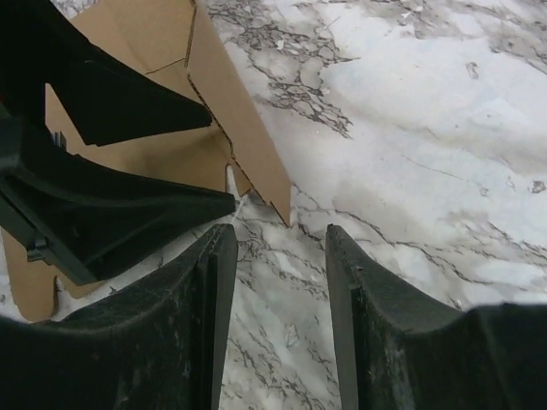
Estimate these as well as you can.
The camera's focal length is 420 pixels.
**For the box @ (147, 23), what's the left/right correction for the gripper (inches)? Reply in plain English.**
The side offset from the fingertips to the box @ (147, 23) works out to 1.9 in left.

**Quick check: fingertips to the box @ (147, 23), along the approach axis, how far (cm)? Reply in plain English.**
The approach-axis offset between the TCP and the box @ (147, 23) is 6.0 cm.

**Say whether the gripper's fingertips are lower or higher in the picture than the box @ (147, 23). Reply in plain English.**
In the picture, the gripper's fingertips appear lower than the box @ (147, 23).

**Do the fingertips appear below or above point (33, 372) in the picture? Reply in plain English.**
The fingertips appear above point (33, 372) in the picture.

